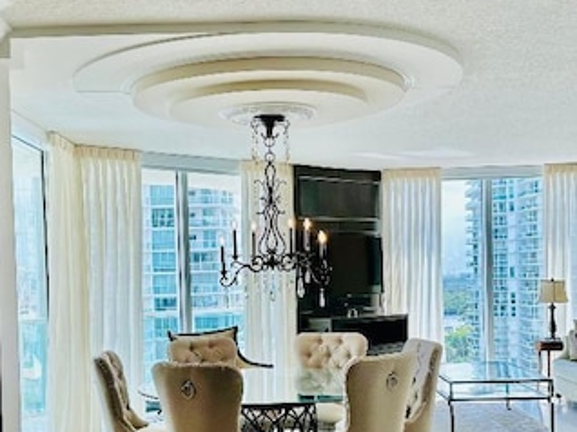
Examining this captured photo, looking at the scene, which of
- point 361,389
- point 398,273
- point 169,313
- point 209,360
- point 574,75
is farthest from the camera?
point 398,273

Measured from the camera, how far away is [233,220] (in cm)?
787

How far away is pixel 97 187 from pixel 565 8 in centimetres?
435

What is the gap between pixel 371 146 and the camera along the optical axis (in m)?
7.25

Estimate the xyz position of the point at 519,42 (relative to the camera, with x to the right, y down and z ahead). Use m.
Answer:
(1.17, -0.86, 4.01)

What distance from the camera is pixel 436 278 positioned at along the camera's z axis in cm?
890

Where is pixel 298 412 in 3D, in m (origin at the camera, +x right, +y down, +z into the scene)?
(0.06, 1.22, 4.65)

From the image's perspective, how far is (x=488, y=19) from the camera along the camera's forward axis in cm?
363

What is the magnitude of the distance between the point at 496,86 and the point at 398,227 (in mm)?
4068

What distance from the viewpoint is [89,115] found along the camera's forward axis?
5476mm

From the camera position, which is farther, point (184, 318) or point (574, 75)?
point (184, 318)

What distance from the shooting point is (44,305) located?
623 centimetres

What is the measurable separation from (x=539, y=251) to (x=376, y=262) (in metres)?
1.88

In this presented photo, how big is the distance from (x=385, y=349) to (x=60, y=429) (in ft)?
11.7

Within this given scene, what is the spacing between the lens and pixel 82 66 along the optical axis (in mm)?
4159

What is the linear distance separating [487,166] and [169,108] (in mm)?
5069

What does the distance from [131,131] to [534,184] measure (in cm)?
506

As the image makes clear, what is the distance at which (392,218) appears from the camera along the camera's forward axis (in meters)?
8.92

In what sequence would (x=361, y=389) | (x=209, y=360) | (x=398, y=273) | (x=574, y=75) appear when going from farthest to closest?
(x=398, y=273)
(x=209, y=360)
(x=574, y=75)
(x=361, y=389)

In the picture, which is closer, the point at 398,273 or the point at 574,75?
the point at 574,75

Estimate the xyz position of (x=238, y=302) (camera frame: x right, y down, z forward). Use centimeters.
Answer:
(-52, 90, 790)

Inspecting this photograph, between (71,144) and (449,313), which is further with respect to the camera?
(449,313)

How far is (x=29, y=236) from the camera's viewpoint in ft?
19.9
